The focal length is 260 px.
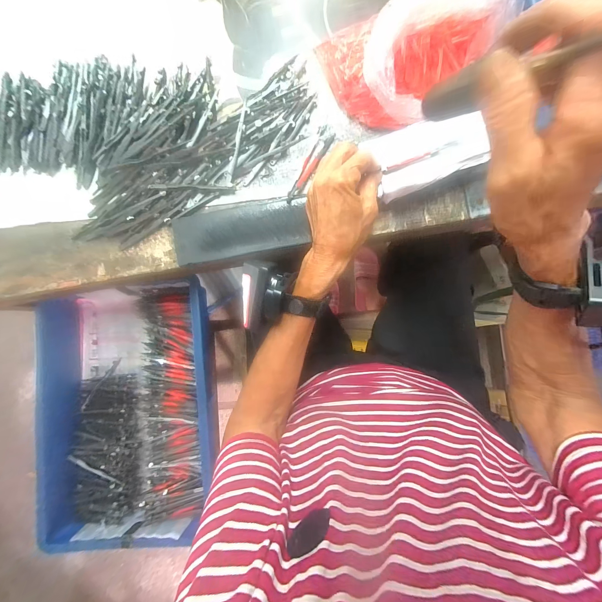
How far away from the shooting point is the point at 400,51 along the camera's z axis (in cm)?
30.9

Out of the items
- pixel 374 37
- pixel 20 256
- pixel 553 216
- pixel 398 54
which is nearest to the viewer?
pixel 553 216

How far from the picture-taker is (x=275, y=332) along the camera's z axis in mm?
282

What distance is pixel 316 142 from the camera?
335 mm

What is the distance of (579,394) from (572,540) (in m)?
0.112

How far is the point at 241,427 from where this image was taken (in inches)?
10.71

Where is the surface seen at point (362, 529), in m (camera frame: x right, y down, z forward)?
(0.044, 0.165, 0.191)

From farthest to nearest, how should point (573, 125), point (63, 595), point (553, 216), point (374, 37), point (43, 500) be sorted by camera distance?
point (63, 595) → point (43, 500) → point (374, 37) → point (553, 216) → point (573, 125)

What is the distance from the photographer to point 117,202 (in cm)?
33.0

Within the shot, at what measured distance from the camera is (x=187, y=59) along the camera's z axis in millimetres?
353

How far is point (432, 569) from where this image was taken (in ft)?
0.518

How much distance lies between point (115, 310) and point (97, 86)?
346mm

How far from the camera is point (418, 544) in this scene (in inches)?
6.70

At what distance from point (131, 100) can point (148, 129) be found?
0.067 meters

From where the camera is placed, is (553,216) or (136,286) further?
(136,286)

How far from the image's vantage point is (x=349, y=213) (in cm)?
23.8

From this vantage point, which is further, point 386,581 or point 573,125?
point 386,581

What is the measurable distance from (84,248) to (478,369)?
1.896ft

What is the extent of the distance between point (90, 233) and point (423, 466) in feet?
1.496

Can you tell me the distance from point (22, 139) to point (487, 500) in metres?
0.642

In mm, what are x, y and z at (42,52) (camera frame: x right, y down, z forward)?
(-351, -337, 359)

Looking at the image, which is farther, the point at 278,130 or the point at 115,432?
the point at 115,432

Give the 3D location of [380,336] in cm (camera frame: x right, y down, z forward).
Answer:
(13.6, 6.0, 45.4)
